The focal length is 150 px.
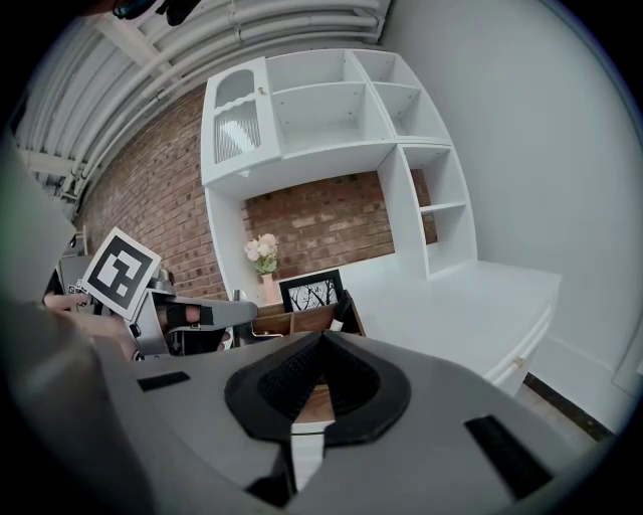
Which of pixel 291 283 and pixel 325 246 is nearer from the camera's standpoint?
pixel 291 283

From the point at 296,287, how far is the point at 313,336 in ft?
0.588

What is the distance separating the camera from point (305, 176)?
611 millimetres

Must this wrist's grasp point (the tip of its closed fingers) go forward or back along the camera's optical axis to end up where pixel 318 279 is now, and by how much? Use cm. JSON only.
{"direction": "forward", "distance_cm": 16.7}

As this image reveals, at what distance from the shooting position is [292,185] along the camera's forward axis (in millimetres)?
675

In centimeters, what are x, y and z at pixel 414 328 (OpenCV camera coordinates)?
(19.6, 15.4, 28.1)

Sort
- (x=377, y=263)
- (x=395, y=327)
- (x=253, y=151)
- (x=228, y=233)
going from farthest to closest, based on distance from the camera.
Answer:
(x=377, y=263) → (x=228, y=233) → (x=253, y=151) → (x=395, y=327)

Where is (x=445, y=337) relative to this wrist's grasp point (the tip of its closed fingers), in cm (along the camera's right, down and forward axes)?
(24.1, 10.2, 11.8)

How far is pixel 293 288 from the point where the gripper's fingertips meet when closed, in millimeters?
172

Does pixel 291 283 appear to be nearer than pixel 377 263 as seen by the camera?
Yes

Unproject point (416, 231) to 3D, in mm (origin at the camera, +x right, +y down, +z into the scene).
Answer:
(337, -90, 497)

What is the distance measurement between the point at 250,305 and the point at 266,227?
0.657 metres

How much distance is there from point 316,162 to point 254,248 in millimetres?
398

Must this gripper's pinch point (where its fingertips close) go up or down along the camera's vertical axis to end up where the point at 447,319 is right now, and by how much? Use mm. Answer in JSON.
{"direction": "down", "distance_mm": 86}

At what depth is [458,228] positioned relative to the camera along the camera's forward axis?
54.3cm

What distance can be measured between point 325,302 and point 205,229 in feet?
2.867

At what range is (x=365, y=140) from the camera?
0.616 metres

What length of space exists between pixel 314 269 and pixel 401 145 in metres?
0.666

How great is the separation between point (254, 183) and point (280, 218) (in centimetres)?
24.0

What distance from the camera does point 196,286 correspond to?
2.560 ft

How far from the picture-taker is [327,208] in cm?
75.8

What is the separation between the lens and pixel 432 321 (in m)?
0.282

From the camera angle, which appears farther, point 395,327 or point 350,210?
point 350,210

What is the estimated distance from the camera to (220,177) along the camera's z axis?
0.423 metres

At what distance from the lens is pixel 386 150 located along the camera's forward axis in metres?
0.487

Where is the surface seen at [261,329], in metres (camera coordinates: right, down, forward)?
(-0.104, 0.123, 0.232)

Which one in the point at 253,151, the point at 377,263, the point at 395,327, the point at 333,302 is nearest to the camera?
the point at 333,302
